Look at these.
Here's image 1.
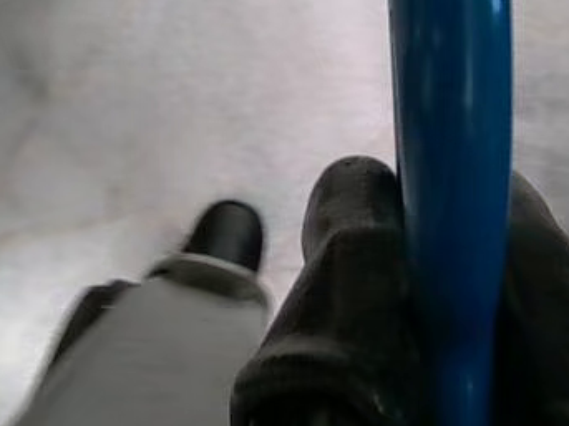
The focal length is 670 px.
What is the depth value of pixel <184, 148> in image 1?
23.5 inches
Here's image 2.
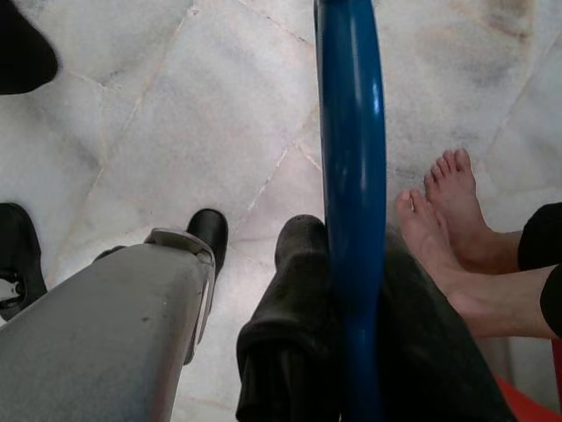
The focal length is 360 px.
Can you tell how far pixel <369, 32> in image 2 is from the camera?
2.4 inches
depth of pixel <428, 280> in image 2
2.6 inches
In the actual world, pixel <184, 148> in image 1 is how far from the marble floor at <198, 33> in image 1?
4.1 inches
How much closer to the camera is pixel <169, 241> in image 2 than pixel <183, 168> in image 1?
11.4 inches
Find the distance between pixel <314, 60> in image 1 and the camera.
23.3 inches
